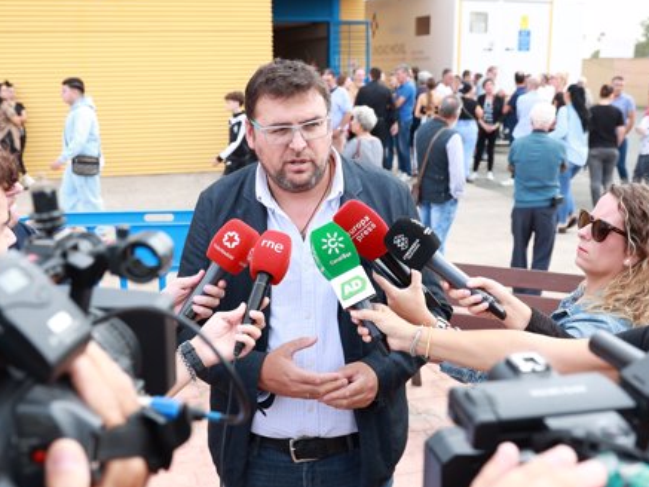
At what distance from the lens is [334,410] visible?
2430 millimetres

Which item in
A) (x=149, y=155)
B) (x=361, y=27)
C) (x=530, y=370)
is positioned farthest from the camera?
(x=361, y=27)

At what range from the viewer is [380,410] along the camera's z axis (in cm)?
245

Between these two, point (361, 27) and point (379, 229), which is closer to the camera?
point (379, 229)

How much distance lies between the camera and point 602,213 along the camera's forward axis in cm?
284

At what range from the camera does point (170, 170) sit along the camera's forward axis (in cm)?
1424

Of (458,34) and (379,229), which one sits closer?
(379,229)

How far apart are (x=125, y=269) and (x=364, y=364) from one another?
126 centimetres

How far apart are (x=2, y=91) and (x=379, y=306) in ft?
36.5

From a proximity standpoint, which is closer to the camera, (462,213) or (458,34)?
(462,213)

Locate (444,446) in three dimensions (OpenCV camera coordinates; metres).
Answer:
(0.17, 0.29, 1.00)

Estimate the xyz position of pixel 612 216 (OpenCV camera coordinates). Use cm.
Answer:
(114, -11, 279)

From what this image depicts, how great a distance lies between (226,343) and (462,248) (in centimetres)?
703

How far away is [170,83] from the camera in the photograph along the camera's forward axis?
13862mm

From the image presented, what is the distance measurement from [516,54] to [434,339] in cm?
1931

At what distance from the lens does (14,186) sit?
2404 millimetres

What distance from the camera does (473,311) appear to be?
2251 millimetres

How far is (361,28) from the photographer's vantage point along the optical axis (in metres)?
17.5

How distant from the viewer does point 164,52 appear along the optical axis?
13.7 m

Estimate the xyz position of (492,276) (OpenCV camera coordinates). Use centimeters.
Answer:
(112, 22, 470)

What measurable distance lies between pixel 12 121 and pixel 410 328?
9.60 meters

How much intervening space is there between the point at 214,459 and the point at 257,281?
752 mm

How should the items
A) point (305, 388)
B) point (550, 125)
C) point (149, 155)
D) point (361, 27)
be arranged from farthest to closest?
point (361, 27) → point (149, 155) → point (550, 125) → point (305, 388)
